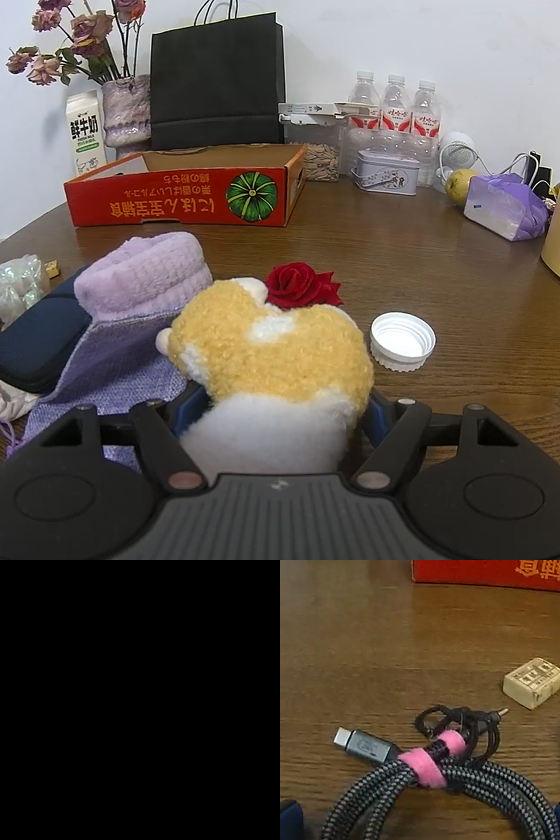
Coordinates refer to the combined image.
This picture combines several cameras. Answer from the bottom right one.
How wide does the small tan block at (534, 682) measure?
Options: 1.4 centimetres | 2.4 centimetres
2.4 centimetres
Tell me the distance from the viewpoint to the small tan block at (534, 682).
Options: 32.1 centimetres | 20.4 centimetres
20.4 centimetres
